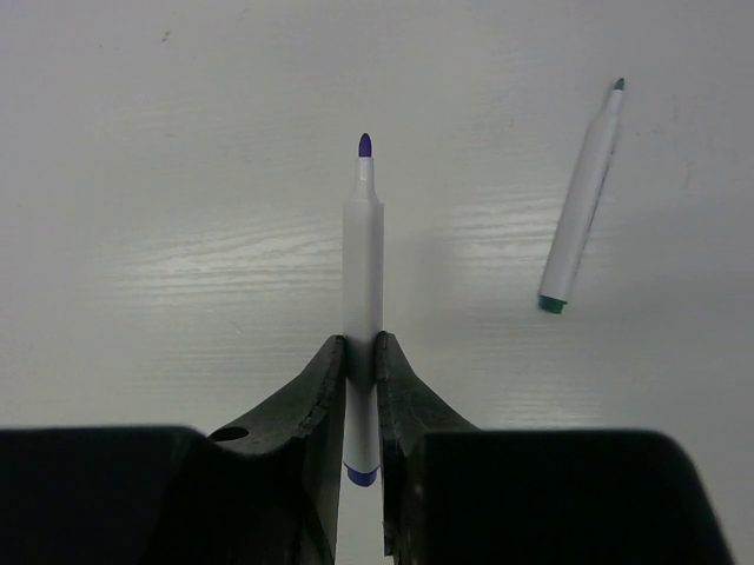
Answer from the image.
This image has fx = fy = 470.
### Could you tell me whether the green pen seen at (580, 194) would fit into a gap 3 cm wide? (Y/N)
Y

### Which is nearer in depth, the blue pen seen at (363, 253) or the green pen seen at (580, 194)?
The blue pen sits closer.

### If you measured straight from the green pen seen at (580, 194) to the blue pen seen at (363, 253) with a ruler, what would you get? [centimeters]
It's about 13.4 cm.

